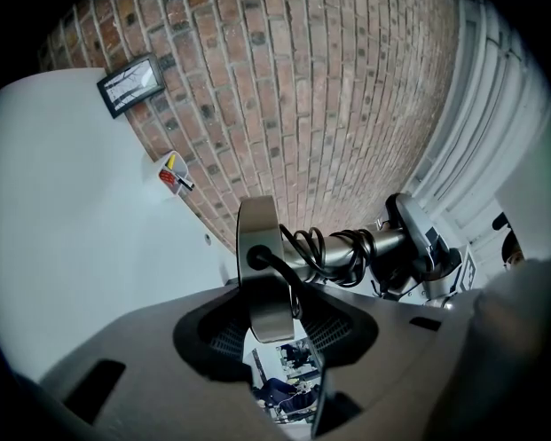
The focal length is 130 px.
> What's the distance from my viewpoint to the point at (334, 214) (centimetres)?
99.5 cm or so.
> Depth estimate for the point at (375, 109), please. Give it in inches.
The camera is 15.7 in from the point at (375, 109).
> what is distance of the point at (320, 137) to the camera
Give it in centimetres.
46.5 cm from the camera.
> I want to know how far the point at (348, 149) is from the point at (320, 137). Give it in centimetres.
Around 18.4 cm.
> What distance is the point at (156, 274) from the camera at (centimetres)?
Estimated at 24.8 cm.
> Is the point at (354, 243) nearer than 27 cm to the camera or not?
yes
